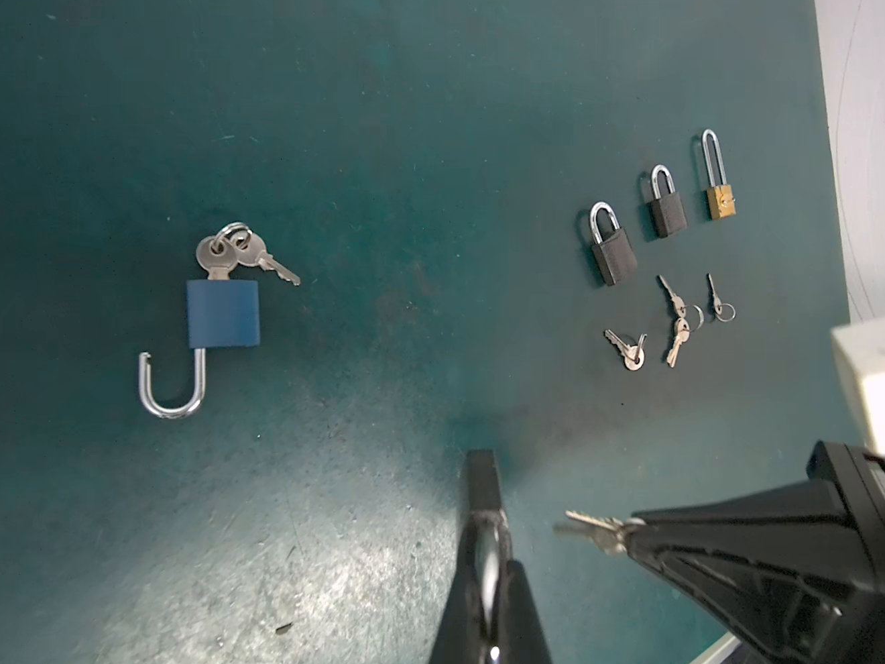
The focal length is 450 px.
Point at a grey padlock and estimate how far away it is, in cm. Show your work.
Location: (668, 208)
Endpoints: (656, 165), (673, 232)
Apparent size = √((673 − 656)² + (232 − 165)²) = 69 px
True size ≈ 5.5 cm
Distance from the camera = focal length × true size ÷ apparent size = 450 × 5.5 ÷ 69 = 35.9 cm
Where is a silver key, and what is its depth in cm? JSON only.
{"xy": [216, 252], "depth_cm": 17.8}
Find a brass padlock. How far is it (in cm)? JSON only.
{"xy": [717, 194], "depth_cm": 38.9}
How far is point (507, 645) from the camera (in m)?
0.071
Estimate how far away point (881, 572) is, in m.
0.148
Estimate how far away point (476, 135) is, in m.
0.261
